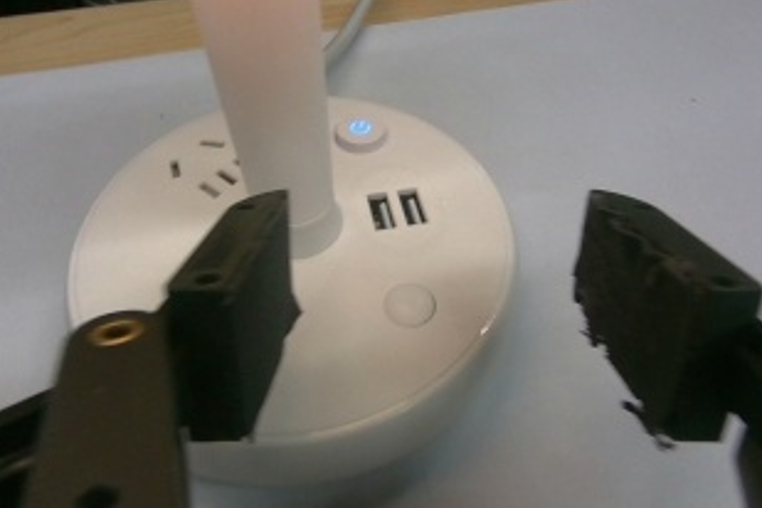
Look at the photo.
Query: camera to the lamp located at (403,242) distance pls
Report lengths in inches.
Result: Around 5.4 inches.
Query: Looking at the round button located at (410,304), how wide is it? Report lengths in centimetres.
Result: Around 1.1 centimetres.
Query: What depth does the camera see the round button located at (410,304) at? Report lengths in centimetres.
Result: Around 12.5 centimetres.
